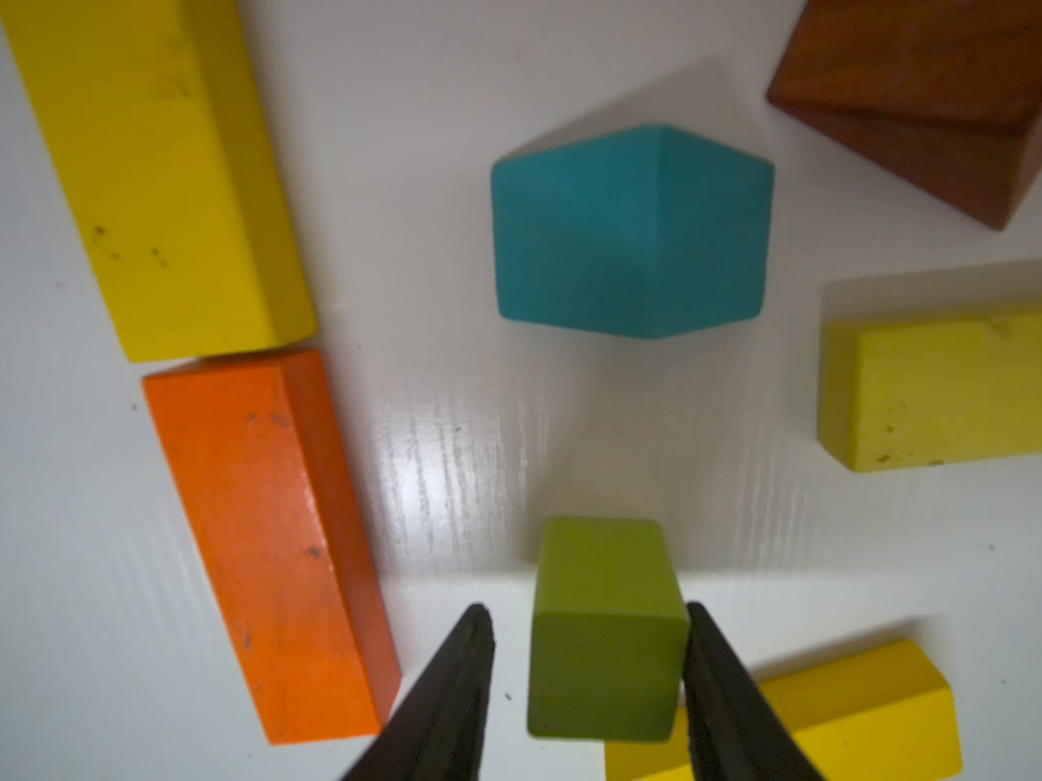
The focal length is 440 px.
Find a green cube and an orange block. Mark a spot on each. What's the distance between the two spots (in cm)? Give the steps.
Green cube: pixel (611, 622), depth: about 8.2 cm
Orange block: pixel (241, 413), depth: about 9.0 cm
Difference across the image: about 8.4 cm
Depth difference = 9.0 - 8.2 = 0.8 cm
Distance = sqrt(difference across the image^2 + depth difference^2) = sqrt(8.4^2 + 0.8^2) = 8.4 cm
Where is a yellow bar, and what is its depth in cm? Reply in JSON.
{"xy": [137, 77], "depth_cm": 7.7}
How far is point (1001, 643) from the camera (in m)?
0.129
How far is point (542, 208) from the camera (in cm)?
8.0
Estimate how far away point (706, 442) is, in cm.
11.3
